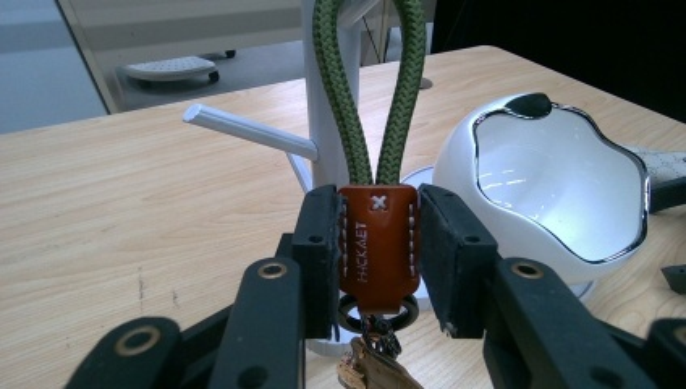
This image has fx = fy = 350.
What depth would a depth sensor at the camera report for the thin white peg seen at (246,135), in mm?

Roughly 123 mm

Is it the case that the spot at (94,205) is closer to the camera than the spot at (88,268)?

Nope

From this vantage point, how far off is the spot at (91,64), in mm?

Roughly 1144 mm

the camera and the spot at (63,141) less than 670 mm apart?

Yep

